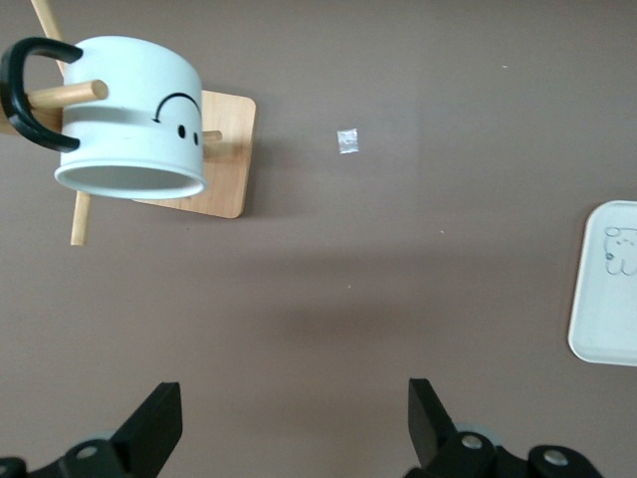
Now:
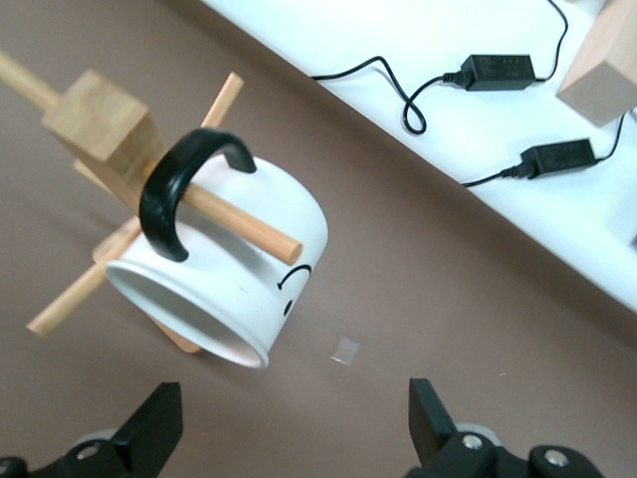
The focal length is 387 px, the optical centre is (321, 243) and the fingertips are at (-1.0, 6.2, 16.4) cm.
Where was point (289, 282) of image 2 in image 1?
[165, 113]
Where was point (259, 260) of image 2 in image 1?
[125, 112]
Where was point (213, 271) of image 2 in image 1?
[99, 138]
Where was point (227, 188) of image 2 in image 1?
[75, 78]
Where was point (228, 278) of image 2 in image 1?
[112, 137]
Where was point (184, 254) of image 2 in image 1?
[75, 141]
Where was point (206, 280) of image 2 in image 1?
[101, 147]
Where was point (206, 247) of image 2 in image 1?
[86, 127]
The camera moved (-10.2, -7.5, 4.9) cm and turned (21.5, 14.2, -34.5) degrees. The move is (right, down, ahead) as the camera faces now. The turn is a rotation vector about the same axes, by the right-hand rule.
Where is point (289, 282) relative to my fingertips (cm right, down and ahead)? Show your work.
Match in image 1: (165, 113)
Lens distortion: small
Corrected for the turn = (165, 113) rotated by (-21.5, -14.2, 34.5) degrees = (132, 156)
Disparity in x = 132 − 289 = -157 px
Pixels from centre = 132 − 321 = -189 px
Depth = (focal length × move right − pixels from centre × move ahead) / disparity = (387 × (-10.2) − (-189) × 4.9) / (-157) = (-3947.4 − (-926.1)) / (-157) = -3021.3 / (-157) = 19.2 cm
Right of the camera = (x − centre x) × depth / focal length = (289 − 321) × 19.2 / 387 = -1.6 cm
Down from the camera = (y − centre y) × depth / focal length = (282 − 243) × 19.2 / 387 = 1.9 cm
From the fingertips = (right, down, depth) − fingertips = (-1.6, 1.9, 19.2) − (-1.0, 6.2, 16.4) = (-0.6, -4.3, 2.8) cm
If I closed now, would that point be between the fingertips? no
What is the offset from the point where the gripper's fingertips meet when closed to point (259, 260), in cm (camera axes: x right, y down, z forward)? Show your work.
Match in image 1: (125, 112)
Lens distortion: small
Corrected for the turn = (125, 112) rotated by (-21.5, -14.2, 34.5) degrees = (98, 130)
Disparity in x = 98 − 259 = -161 px
Pixels from centre = 98 − 321 = -223 px
Depth = (focal length × move right − pixels from centre × move ahead) / disparity = (387 × (-10.2) − (-223) × 4.9) / (-161) = (-3947.4 − (-1092.7)) / (-161) = -2854.7 / (-161) = 17.7 cm
Right of the camera = (x − centre x) × depth / focal length = (259 − 321) × 17.7 / 387 = -2.8 cm
Down from the camera = (y − centre y) × depth / focal length = (260 − 243) × 17.7 / 387 = 0.8 cm
From the fingertips = (right, down, depth) − fingertips = (-2.8, 0.8, 17.7) − (-1.0, 6.2, 16.4) = (-1.8, -5.4, 1.3) cm
If I closed now, would that point be between the fingertips? no
